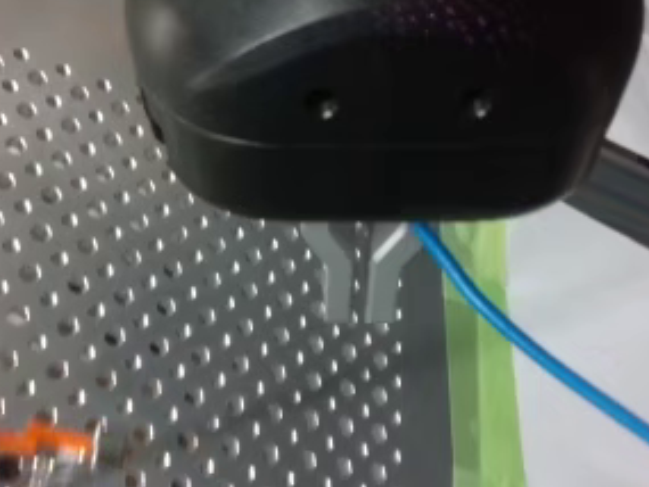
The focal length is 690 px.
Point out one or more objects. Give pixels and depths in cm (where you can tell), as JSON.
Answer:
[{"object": "clip", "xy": [5, 442], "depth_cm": 26.1}, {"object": "cable", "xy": [559, 372]}]

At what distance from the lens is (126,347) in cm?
30.1

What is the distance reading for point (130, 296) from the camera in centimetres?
31.2

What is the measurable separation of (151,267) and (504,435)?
21.8 centimetres

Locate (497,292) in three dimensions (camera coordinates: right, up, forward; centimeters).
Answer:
(10.8, -3.1, 43.4)

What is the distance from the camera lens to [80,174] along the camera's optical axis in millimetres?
323

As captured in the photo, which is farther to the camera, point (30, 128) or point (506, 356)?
point (506, 356)

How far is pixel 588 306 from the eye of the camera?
0.477m

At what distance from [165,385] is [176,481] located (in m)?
0.041

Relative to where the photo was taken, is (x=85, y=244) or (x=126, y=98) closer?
(x=85, y=244)

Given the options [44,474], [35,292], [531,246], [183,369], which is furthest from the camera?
[531,246]

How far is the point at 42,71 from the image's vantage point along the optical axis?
1.099 ft

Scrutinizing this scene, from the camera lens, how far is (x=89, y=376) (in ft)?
0.946

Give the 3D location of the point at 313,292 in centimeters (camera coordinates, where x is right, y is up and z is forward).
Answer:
(-0.6, -2.6, 36.3)

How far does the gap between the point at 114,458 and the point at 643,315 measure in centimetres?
39.3

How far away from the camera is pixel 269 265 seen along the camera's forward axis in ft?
1.168

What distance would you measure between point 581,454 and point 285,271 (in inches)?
8.48

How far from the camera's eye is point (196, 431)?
30.2cm
